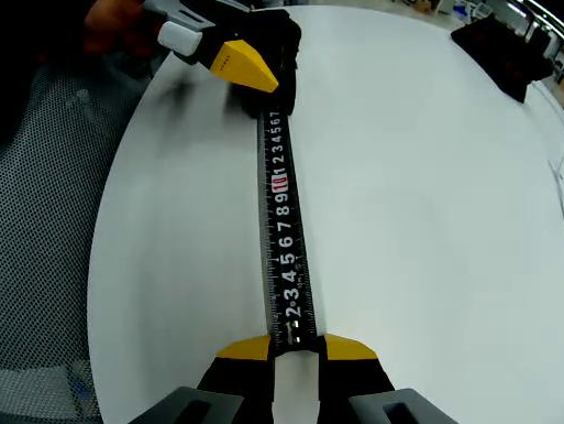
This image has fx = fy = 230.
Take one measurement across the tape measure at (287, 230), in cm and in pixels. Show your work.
Real size ≈ 2.3 cm
Endpoints: (263, 234), (303, 229)
Apparent size = sqrt((303 - 263)^2 + (234 - 229)^2) = 40 px
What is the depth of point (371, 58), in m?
0.214
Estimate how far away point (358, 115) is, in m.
0.179
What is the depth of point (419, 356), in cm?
11.2
